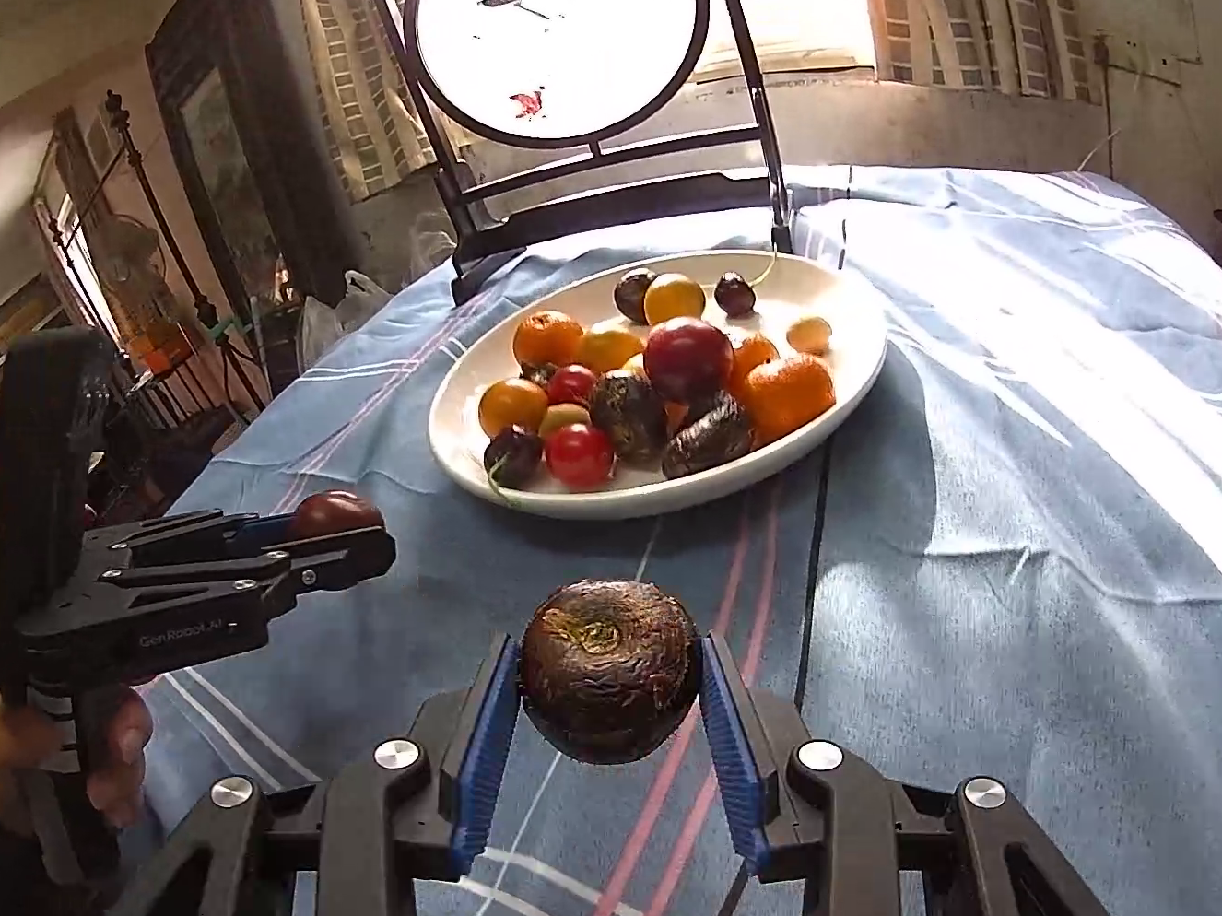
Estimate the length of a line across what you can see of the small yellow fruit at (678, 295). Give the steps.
Actual size ≈ 3.8 cm
Edges: (643, 302), (703, 291)
Size in the image = √((703 - 643)² + (302 - 291)²) = 61 px
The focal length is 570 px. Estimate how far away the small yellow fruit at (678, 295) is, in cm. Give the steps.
Distance from the camera = focal length · actual size / size in the image = 570 · 3.8 / 61 = 35.5 cm
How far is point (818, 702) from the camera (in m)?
0.160
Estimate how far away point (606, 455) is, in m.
0.251
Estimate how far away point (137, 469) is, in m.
2.646
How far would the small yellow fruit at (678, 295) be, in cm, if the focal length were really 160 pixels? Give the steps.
Distance from the camera = focal length · actual size / size in the image = 160 · 3.8 / 61 = 10.0 cm
